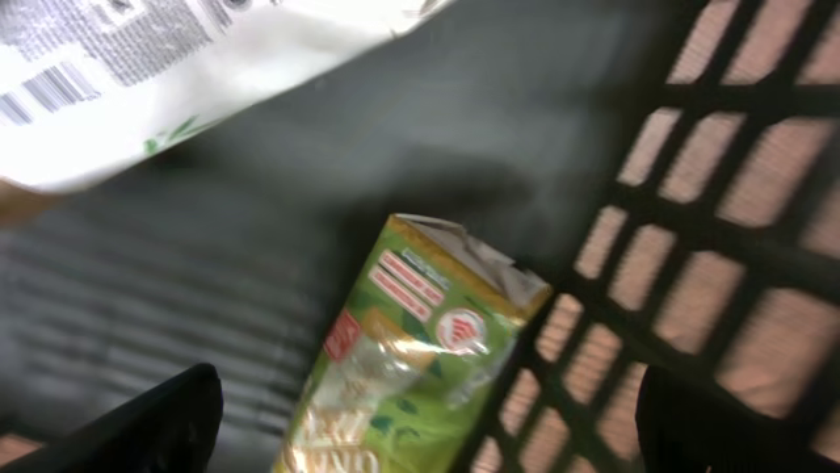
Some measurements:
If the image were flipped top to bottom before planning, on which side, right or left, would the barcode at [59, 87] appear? Left
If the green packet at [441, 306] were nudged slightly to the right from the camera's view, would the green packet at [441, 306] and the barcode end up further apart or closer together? Further apart
